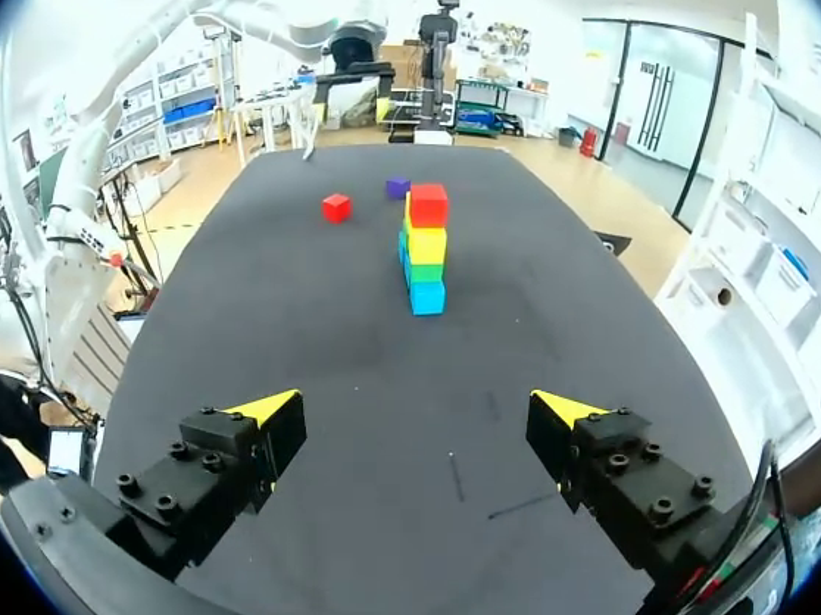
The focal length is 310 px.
Q: Discarding the one that sits higher in the picture, which of the small purple cube at (x=396, y=187) or the blue cube at (x=428, y=296) is kept?
A: The blue cube.
Q: If the camera faces along -z, as in OpenGL, which would have the larger z coordinate, the small purple cube at (x=396, y=187) or the blue cube at (x=428, y=296)?
A: The blue cube.
